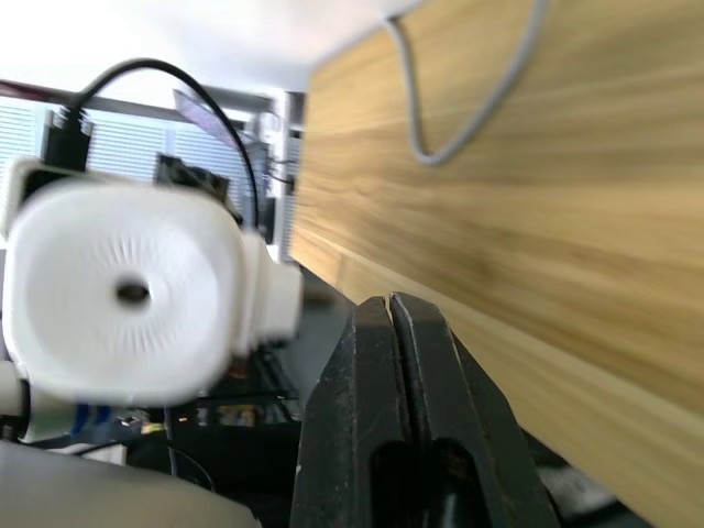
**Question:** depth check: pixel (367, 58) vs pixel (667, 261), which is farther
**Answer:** pixel (367, 58)

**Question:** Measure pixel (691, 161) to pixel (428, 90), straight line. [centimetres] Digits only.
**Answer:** 23.0

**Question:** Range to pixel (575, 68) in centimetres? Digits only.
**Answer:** 23.1

